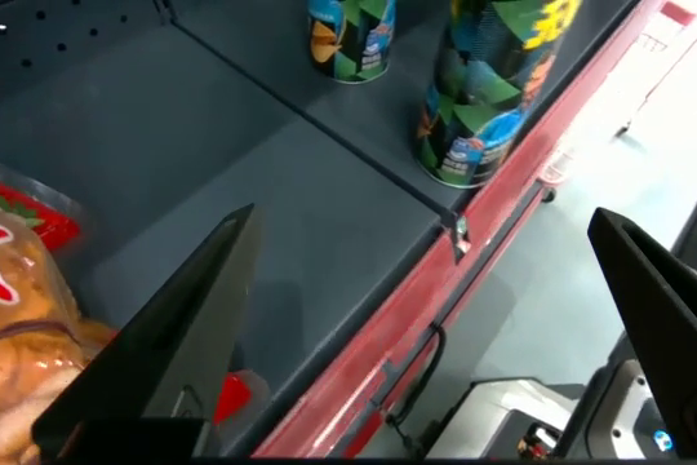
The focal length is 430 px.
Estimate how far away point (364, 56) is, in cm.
32.7
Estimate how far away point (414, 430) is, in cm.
106.7
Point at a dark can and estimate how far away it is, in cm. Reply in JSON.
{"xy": [505, 32], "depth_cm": 20.4}
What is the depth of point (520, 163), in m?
0.337
